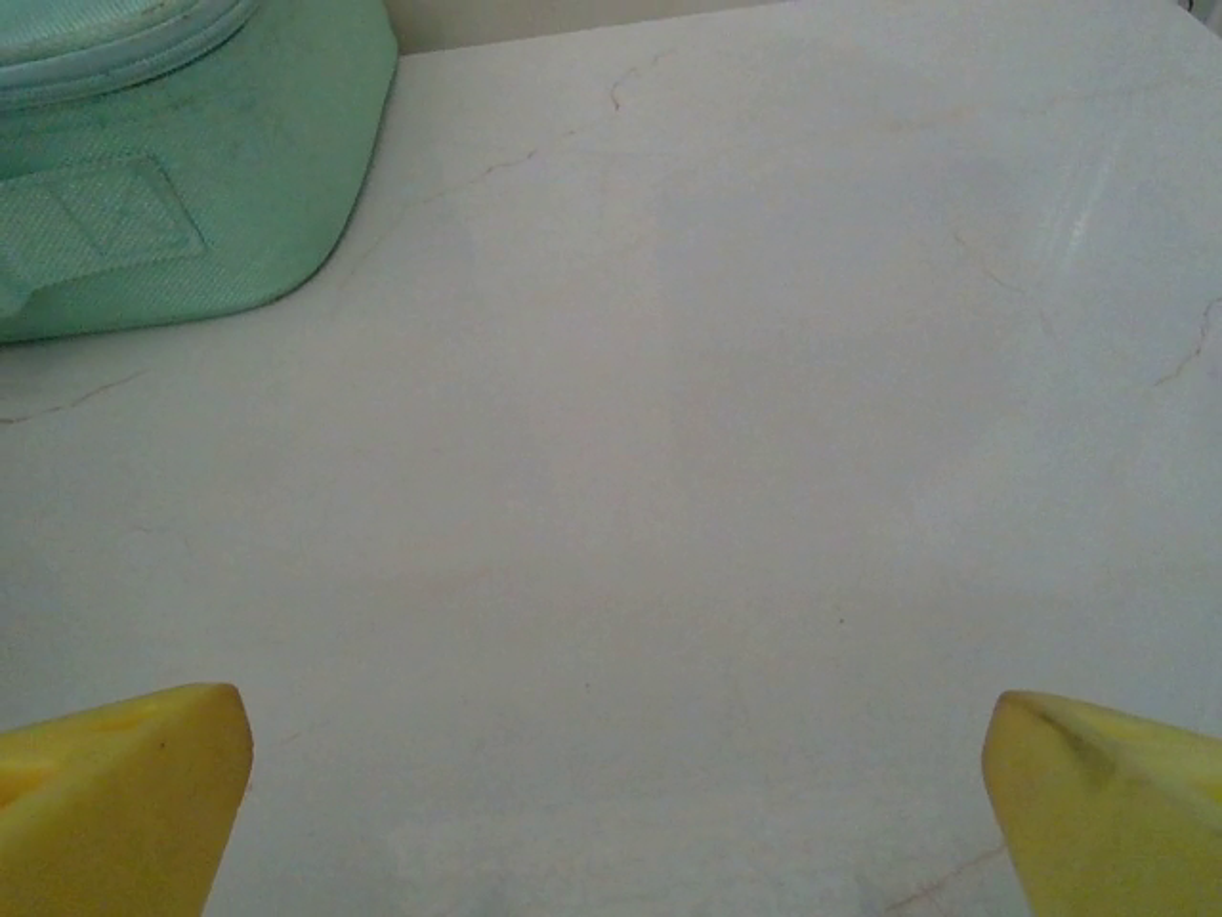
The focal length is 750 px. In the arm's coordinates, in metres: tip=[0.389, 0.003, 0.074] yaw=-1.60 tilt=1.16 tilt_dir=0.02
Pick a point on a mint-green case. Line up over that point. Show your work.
Mint-green case: pixel (182, 182)
Going straight down, the gripper lands at: (648, 839)
Error right in the image ≈ -0.129 m
Error up in the image ≈ 0.165 m
Image right, in the arm's axes = (cos(yaw), sin(yaw)) = (cos(-1.60), sin(-1.60)) = (-0.029, -1.000)
Image up, in the arm's axes = (-sin(yaw), cos(yaw)) = (1.000, -0.029)
Move = error right * image right + error up * image up = -0.129 * (-0.029, -1.000) + 0.165 * (1.000, -0.029) = (0.169, 0.124) m
Goal = tip + move = (0.389, 0.003) + (0.169, 0.124) = (0.558, 0.127) m
Length of the move = sqrt(0.169^2 + 0.124^2) = 0.210 m
Lined up already (within 0.02 m)? 0.210 >= 0.02, so no
